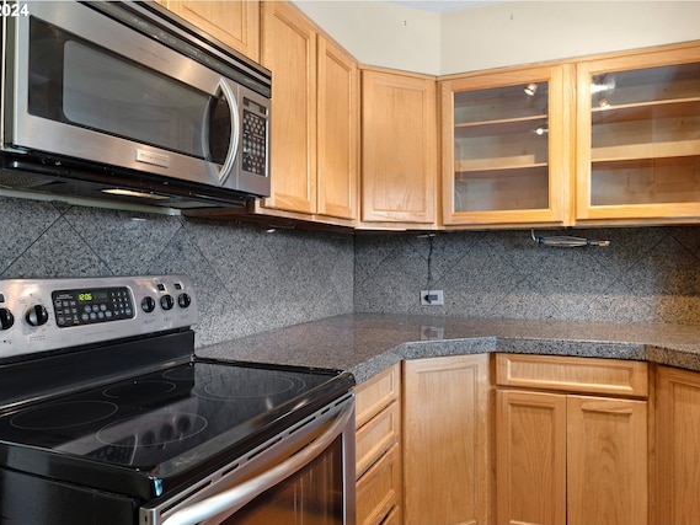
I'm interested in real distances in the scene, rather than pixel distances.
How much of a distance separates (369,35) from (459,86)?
0.48m

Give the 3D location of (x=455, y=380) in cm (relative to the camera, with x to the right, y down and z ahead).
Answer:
(41, 46, 183)

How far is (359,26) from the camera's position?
211cm

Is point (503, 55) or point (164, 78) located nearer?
point (164, 78)

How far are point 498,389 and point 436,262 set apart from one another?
0.87 metres

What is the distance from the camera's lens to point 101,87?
3.06 feet

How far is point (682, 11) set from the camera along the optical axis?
73.3 inches

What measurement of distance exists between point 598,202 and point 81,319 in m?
1.97

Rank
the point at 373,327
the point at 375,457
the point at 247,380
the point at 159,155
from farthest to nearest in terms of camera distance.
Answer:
the point at 373,327, the point at 375,457, the point at 247,380, the point at 159,155

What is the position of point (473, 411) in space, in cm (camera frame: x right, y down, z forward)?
(49, 59, 185)

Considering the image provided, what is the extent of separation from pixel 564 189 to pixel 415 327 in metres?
0.89

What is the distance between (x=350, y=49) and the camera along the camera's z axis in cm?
206

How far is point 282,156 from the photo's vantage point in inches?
62.8

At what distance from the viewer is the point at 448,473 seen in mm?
1835

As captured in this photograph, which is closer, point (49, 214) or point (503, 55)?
point (49, 214)

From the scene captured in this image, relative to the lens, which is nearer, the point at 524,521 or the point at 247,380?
the point at 247,380

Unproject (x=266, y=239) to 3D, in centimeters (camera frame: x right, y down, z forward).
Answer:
(-35, -10, 198)

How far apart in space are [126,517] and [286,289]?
144 cm

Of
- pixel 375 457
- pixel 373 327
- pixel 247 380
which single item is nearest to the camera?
pixel 247 380

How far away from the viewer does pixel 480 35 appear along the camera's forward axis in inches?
86.4

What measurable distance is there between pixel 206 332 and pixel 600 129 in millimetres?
1849

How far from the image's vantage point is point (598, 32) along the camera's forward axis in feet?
6.52

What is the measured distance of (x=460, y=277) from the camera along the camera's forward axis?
250 centimetres
